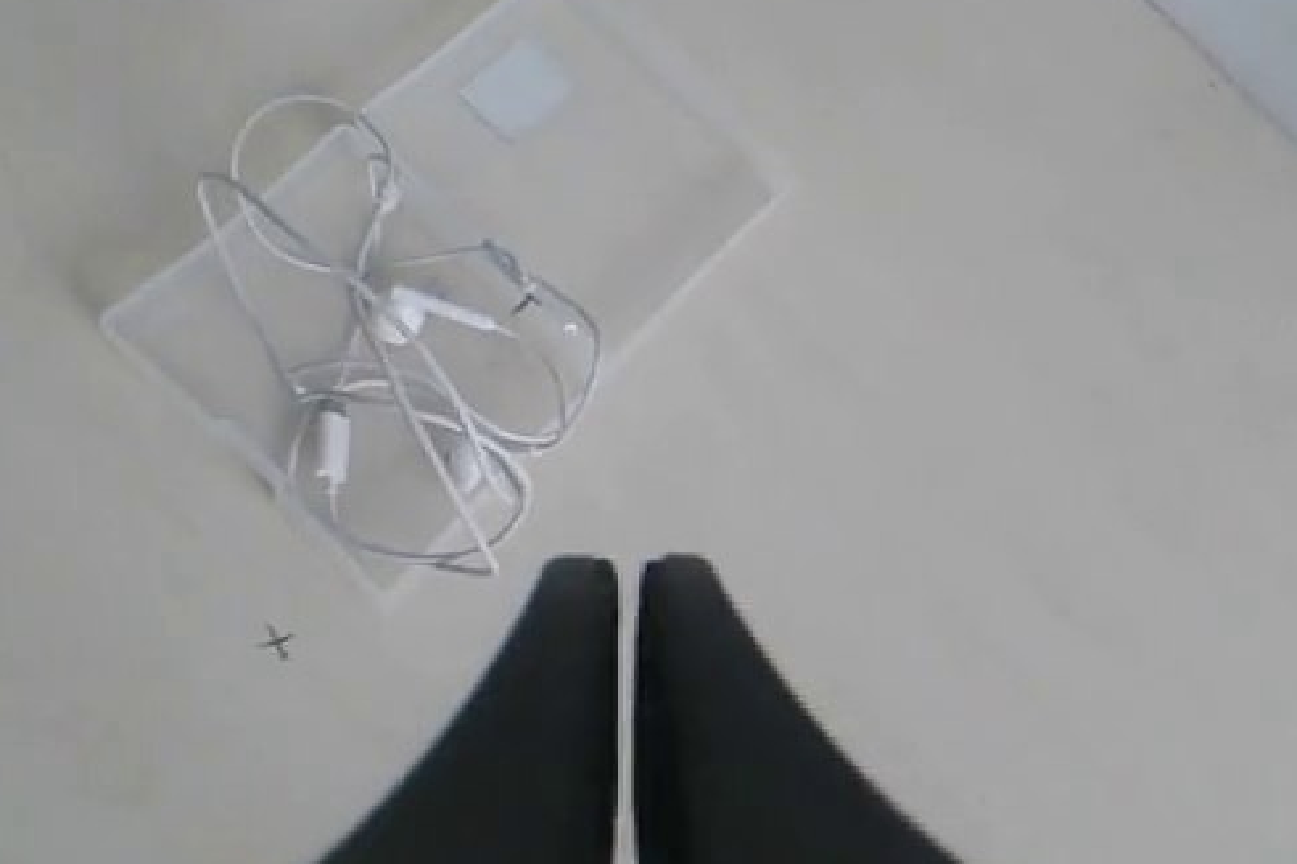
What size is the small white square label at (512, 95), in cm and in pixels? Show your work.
Real size ~ 3.2 cm
Edges: (486, 122), (552, 56)
Size in pixels = sqrt((552 - 486)**2 + (122 - 56)**2) = 93 px
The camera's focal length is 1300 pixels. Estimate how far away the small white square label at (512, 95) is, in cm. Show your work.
Distance from the camera = focal length * real size / size in pixels = 1300 * 3.2 / 93 = 44.7 cm
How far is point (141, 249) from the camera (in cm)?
38.5
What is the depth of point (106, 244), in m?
0.384
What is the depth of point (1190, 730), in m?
0.400
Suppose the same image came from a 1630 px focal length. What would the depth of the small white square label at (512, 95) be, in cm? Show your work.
Distance from the camera = focal length * real size / size in pixels = 1630 * 3.2 / 93 = 56.1 cm
